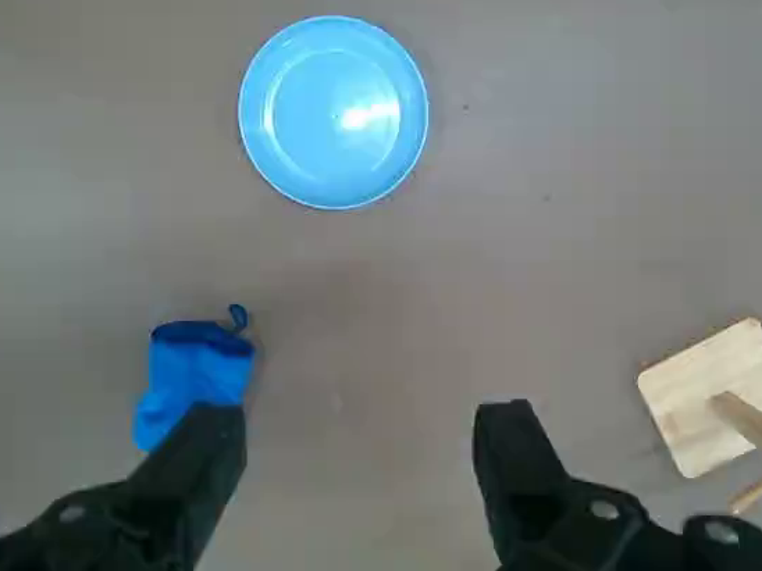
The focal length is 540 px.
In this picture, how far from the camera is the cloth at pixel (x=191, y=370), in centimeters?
59.0 cm.

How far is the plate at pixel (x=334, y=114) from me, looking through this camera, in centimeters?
57.5 cm.

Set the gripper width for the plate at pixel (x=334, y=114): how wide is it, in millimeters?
198 mm.

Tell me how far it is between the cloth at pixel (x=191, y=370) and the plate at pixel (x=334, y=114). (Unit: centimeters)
32.0 cm.

